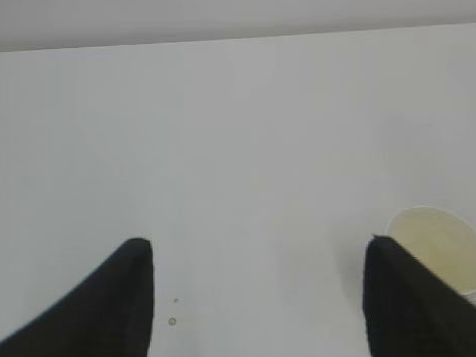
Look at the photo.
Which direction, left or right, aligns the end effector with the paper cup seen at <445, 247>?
right

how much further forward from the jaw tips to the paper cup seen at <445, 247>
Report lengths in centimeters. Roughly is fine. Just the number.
23

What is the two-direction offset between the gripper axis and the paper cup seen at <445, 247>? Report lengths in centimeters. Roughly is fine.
right 15 / down 14

